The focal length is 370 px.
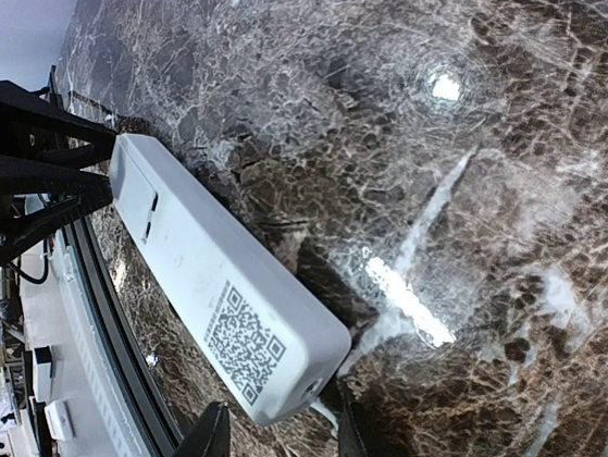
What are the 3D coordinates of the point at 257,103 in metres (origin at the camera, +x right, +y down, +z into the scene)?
(-0.017, -0.045, 0.129)

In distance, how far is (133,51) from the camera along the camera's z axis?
21.8cm

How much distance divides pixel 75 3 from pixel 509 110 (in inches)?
25.35

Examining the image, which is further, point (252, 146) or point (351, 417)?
point (252, 146)

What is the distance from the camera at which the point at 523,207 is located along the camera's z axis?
71 millimetres

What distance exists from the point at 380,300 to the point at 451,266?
0.072 ft

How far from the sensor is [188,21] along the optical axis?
168mm

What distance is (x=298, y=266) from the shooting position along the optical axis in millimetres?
115

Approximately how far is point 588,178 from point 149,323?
0.20m

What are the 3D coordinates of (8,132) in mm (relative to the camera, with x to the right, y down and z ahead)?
(-157, -52, 150)

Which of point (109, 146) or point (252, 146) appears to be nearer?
point (252, 146)

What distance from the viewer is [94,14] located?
12.69 inches

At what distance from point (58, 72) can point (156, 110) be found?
1.408 feet

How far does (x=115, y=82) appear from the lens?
23.8cm

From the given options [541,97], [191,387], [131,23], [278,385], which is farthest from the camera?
[131,23]

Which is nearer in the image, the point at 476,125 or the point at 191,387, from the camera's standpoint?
the point at 476,125

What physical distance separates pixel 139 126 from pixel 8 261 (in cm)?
10.8

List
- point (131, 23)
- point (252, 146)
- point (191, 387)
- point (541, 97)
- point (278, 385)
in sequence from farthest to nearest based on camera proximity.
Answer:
point (131, 23), point (191, 387), point (252, 146), point (278, 385), point (541, 97)

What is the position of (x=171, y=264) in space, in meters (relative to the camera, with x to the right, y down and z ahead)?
(-0.047, 0.013, 0.126)

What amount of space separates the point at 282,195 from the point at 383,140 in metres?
0.04

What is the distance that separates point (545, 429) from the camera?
0.06 m

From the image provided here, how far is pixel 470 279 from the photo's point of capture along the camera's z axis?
3.12 inches

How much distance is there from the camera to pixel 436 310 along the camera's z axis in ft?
0.28
